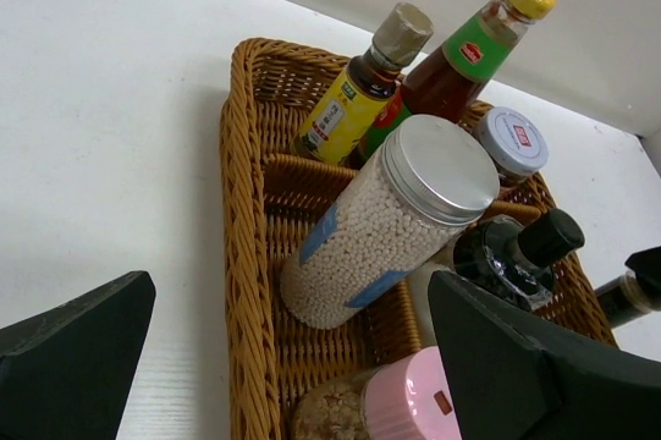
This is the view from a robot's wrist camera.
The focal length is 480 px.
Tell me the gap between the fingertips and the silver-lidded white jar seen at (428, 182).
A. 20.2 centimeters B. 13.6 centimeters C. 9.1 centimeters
C
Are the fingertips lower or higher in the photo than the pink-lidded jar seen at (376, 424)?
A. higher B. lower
A
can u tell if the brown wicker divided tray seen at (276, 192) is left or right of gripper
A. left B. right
A
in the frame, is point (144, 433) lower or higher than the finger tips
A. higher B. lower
B
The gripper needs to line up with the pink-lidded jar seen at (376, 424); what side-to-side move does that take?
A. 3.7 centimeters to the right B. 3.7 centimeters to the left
A
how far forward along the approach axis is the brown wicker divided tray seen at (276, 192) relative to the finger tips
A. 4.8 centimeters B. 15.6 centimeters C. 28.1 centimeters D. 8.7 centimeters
B
